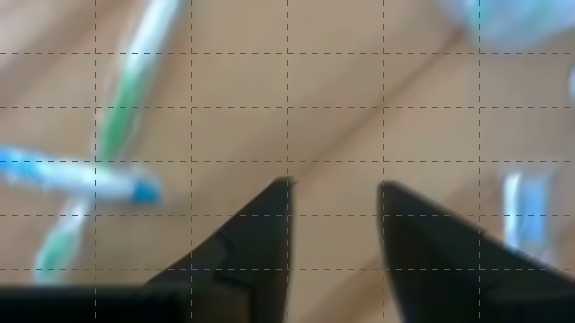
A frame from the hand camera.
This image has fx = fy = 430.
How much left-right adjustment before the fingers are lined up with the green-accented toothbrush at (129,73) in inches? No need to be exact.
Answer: Left by 4 inches.
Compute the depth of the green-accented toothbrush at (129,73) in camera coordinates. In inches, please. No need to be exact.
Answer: 9 inches.
